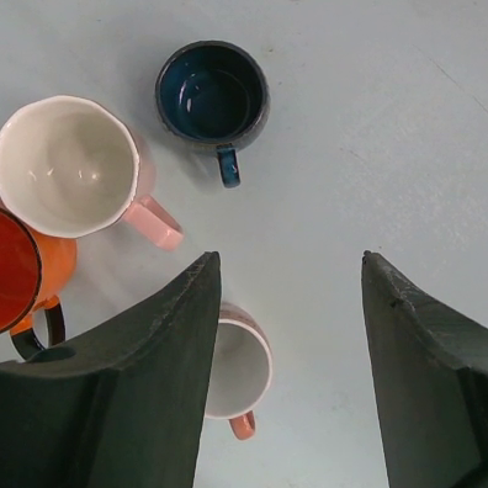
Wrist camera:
[request] If grasping right here misses the dark blue mug at <212, 90>, should the retry be further to the right or left in the camera view?
[reply] Left
[request] In pixel coordinates with the origin at the top-left and y increasing downward, which has the larger y value: the dark blue mug at <212, 90> or the pink handle at <143, 215>?
[reply] The pink handle
[request] The arm must reach the dark blue mug at <212, 90>, starting from the pink mug at <73, 171>; which direction across the image is that, right or left?
[reply] Right
[request] If you scatter-plot the objects' pixel coordinates on matplotlib's default y-up axes without inverting them, which of the dark blue mug at <212, 90> or the pink handle at <143, 215> is plotted higher?
[reply] The pink handle
